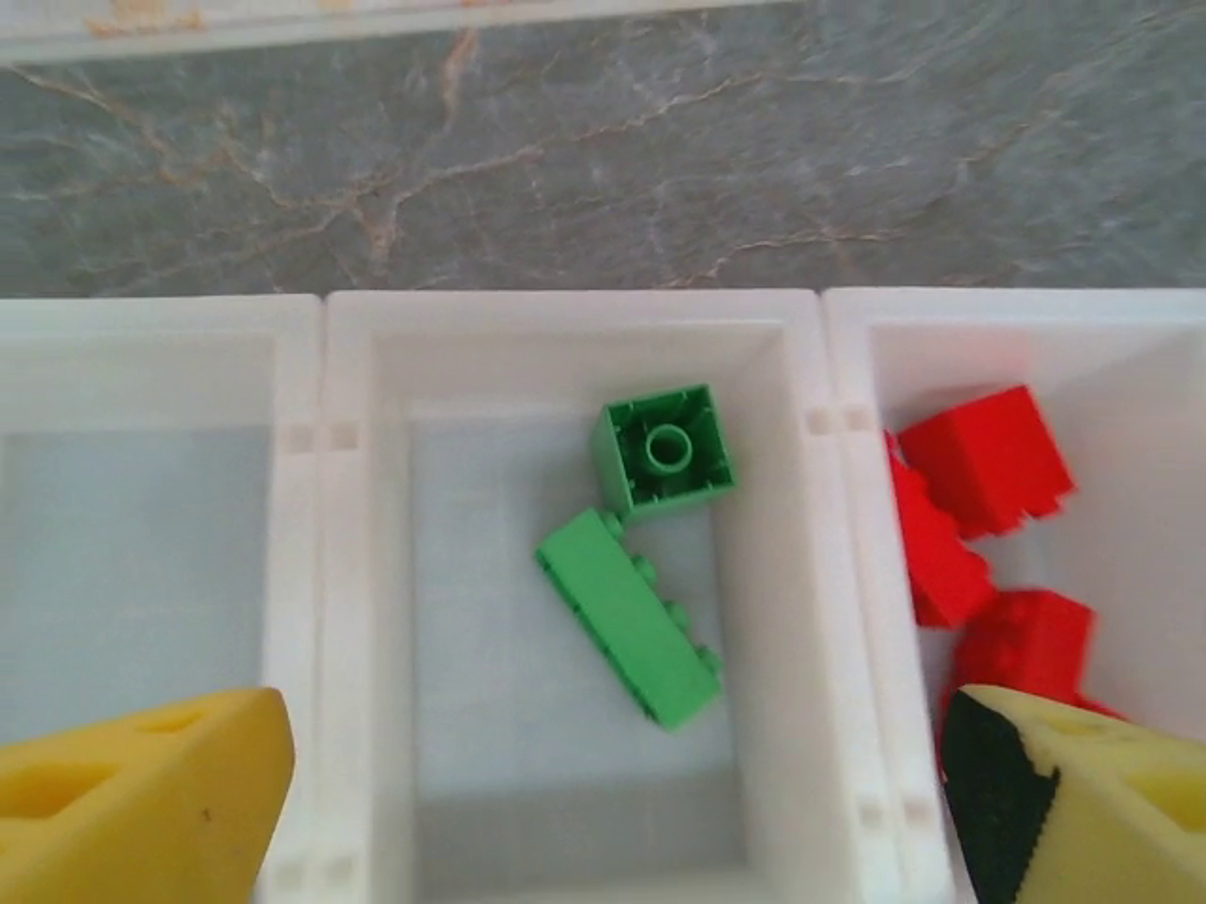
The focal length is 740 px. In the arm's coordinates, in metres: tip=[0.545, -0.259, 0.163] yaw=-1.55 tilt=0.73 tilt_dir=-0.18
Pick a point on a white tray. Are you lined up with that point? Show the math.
White tray: at (807, 565)
Going straight down, the gripper lands at: (531, 682)
Error right in the image ≈ 0.062 m
Error up in the image ≈ 0.029 m
Image right, in the arm's axes = (cos(yaw), sin(yaw)) = (cos(-1.55), sin(-1.55)) = (0.021, -1.000)
Image up, in the arm's axes = (-sin(yaw), cos(yaw)) = (1.000, 0.021)
Move = error right * image right + error up * image up = 0.062 * (0.021, -1.000) + 0.029 * (1.000, 0.021) = (0.030, -0.061) m
New position = tip + move = (0.545, -0.259) + (0.030, -0.061) = (0.575, -0.320) m
Length of the move = sqrt(0.030^2 + (-0.061)^2) = 0.068 m
Lined up (within 0.02 m)? 0.068 >= 0.02, so no
